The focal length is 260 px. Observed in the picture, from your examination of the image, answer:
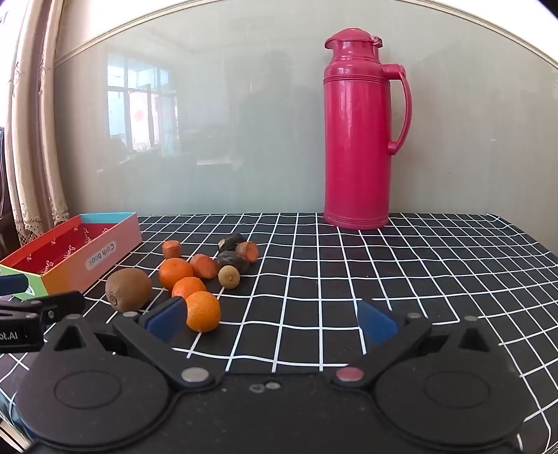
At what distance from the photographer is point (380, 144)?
0.42 meters

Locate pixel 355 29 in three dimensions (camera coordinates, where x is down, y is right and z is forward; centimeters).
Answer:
(-37.1, 14.5, 37.4)

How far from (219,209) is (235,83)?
299 millimetres

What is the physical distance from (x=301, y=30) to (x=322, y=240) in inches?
17.98

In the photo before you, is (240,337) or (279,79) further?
(279,79)

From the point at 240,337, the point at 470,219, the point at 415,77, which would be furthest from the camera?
the point at 470,219

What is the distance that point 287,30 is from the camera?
0.46 metres

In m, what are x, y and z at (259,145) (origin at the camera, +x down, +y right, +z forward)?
(-0.179, -0.042, 0.561)

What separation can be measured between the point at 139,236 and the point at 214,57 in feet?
1.39

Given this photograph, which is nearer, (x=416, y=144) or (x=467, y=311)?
(x=467, y=311)

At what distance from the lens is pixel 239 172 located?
0.58 metres

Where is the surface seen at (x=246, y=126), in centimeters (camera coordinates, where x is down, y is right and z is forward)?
(-22.2, -7.1, 54.9)

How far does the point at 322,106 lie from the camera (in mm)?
519

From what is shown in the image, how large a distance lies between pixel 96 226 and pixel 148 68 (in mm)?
405

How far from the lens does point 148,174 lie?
608 millimetres

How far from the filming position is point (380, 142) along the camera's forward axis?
0.42 m

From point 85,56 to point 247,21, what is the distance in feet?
1.67

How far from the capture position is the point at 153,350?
0.06 meters

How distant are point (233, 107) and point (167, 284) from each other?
16.52 inches

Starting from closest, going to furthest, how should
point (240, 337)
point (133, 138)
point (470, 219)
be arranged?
1. point (240, 337)
2. point (470, 219)
3. point (133, 138)

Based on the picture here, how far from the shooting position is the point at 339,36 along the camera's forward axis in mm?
386

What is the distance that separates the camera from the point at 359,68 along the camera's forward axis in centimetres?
38.0

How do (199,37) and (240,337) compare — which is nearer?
(240,337)
